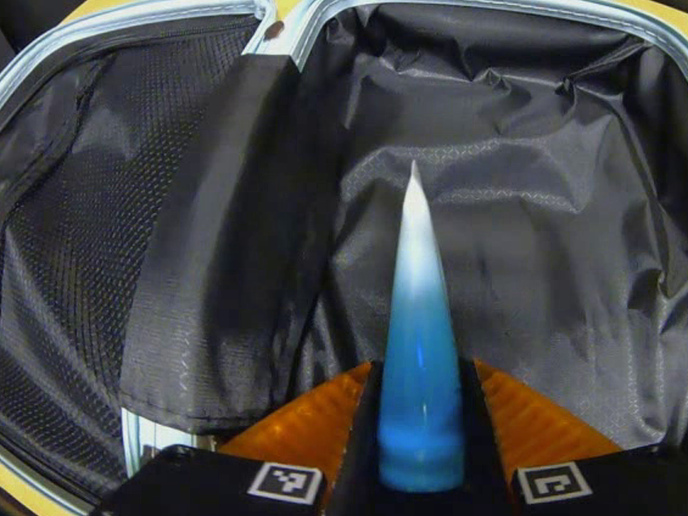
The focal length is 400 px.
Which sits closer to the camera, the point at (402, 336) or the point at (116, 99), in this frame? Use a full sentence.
The nearer to the camera, of the point at (402, 336) and the point at (116, 99), is the point at (402, 336).
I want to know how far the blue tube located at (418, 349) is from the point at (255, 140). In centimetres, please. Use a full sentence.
distance from the blue tube located at (418, 349) to the point at (255, 140) is roughly 9.9 centimetres
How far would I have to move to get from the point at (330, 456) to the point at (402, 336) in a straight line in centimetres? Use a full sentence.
The estimated distance from the point at (402, 336) to the point at (330, 456) is 6.0 centimetres.
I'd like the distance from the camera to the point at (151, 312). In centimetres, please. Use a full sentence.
The distance between the lens and the point at (151, 312) is 10.6 centimetres.
